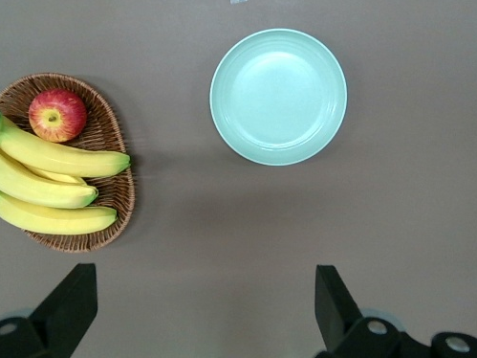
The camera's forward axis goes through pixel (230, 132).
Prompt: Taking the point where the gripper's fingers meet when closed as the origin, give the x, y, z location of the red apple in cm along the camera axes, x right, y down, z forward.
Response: [-22.5, -9.1, 33.7]

